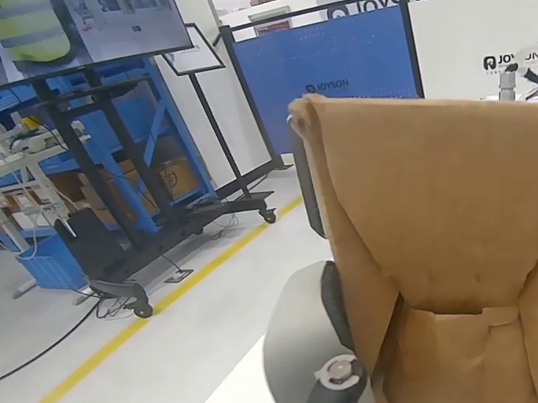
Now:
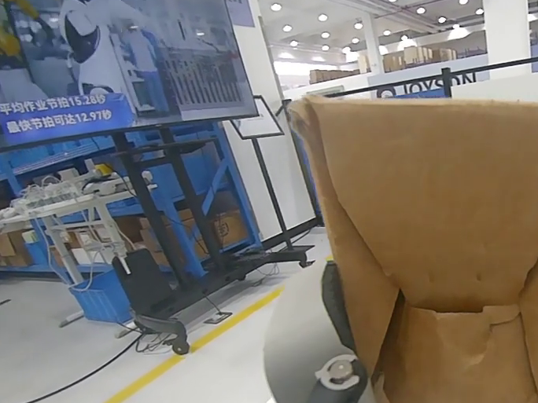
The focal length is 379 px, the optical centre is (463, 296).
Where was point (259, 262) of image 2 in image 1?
[215, 213]
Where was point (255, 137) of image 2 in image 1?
[192, 73]
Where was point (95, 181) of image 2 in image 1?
[22, 137]
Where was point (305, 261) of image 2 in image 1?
[265, 210]
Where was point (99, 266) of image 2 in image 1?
[43, 230]
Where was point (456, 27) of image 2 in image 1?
out of view
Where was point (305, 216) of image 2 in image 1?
[260, 159]
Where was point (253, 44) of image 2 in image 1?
out of view
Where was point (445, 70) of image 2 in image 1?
out of view
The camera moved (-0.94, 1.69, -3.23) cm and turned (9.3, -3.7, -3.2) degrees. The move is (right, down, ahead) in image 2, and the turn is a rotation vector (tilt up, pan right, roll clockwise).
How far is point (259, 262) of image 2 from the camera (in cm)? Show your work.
Match in image 1: (215, 213)
Lens distortion: too large to triangulate
Estimated depth ~ 251.6 cm
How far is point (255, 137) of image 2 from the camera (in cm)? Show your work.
Match in image 1: (192, 73)
Lens distortion: too large to triangulate
Estimated depth ~ 258.4 cm
